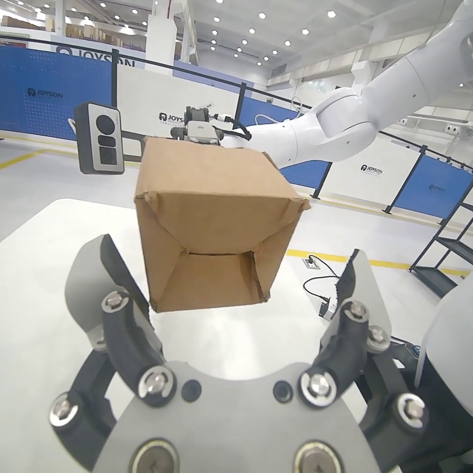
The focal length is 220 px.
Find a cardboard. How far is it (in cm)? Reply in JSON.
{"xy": [219, 214], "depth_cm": 10.6}
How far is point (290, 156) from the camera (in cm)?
36.9
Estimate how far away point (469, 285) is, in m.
0.31
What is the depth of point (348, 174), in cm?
333.3
